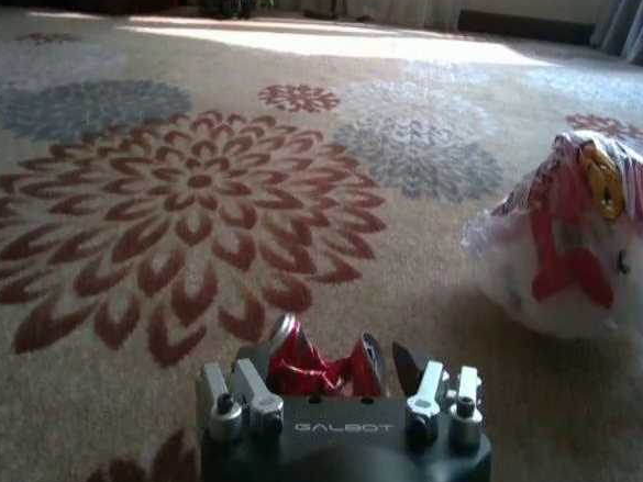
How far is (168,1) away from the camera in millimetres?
2000

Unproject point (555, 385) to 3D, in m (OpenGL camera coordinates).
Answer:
(0.196, -0.091, -0.301)

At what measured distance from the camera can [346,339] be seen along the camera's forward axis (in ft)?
1.042

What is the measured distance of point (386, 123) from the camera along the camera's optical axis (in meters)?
0.772

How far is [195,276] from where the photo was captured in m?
0.363

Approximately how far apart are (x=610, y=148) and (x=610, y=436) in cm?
18.0

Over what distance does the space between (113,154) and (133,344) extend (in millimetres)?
363

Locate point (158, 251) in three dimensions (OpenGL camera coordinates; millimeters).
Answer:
(-180, -9, -389)

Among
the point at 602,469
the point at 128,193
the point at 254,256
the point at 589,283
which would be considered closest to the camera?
the point at 602,469

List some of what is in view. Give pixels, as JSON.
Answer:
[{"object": "red scrap", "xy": [312, 367]}]

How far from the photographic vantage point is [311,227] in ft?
1.469

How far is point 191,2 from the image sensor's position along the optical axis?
6.973 feet

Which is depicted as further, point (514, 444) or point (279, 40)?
point (279, 40)

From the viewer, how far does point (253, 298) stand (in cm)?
34.8

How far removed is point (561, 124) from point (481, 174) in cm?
40.4

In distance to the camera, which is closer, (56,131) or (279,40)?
(56,131)

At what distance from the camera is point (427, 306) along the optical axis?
35.8cm

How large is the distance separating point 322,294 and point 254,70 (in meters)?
0.822
